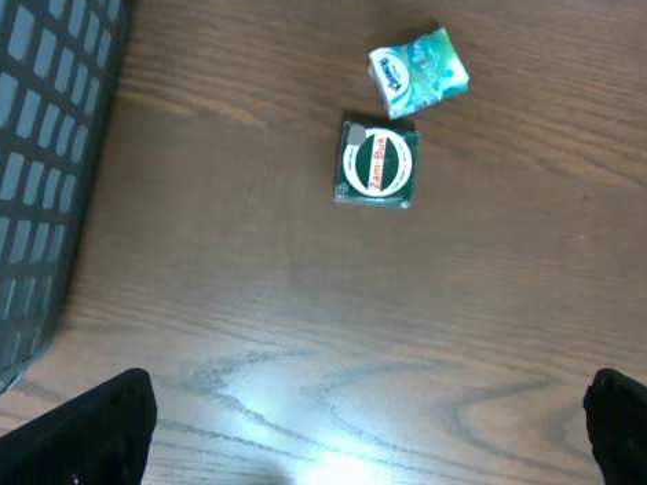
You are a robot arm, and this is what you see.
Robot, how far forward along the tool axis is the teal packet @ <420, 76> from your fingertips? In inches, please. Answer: Approximately 12.2 inches.
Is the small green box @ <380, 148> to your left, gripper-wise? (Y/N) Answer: N
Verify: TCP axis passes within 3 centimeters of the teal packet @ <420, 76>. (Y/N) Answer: N
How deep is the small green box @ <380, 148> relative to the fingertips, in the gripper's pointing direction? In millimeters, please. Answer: 287 millimeters forward.
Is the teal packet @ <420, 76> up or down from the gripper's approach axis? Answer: Up.
